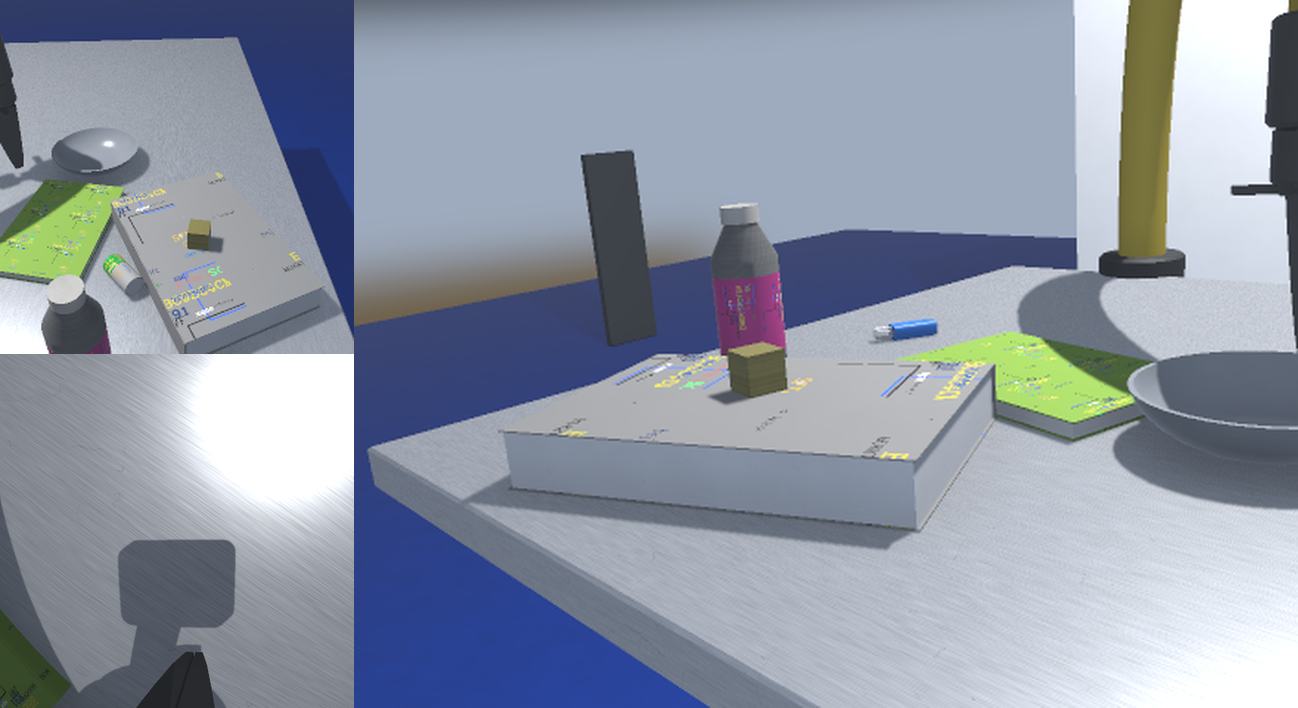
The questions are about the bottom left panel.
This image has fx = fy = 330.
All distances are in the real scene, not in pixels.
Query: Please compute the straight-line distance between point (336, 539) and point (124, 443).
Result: That's roughly 8.1 centimetres.
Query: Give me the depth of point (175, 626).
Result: Roughly 11.9 centimetres.
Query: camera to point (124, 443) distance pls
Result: 11.4 centimetres from the camera.
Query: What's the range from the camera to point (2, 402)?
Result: I'd say 12.1 centimetres.
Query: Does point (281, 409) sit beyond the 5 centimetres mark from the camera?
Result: yes
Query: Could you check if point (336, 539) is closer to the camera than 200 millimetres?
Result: yes
